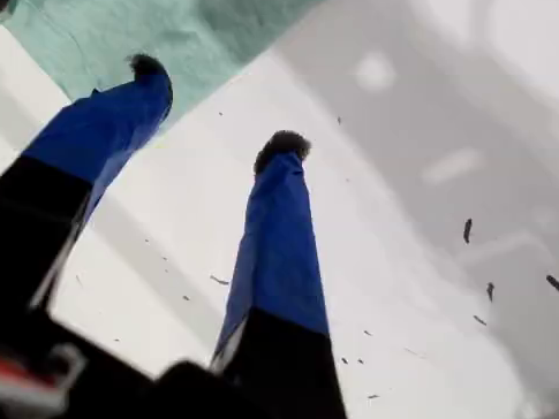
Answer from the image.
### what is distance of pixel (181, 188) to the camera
27 centimetres, roughly.

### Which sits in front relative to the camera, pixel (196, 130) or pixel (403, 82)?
Pixel (403, 82) is nearer the lens.

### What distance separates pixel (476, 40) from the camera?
The camera is 18 centimetres from pixel (476, 40).

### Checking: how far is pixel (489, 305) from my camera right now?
Approximately 23 centimetres.

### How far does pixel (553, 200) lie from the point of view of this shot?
20 centimetres or so.

